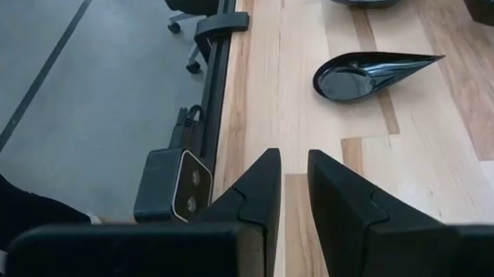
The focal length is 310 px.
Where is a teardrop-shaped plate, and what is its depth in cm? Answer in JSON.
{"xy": [355, 73], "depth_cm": 25.6}
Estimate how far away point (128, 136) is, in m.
1.453
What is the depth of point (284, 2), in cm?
35.6
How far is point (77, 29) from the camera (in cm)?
221.2
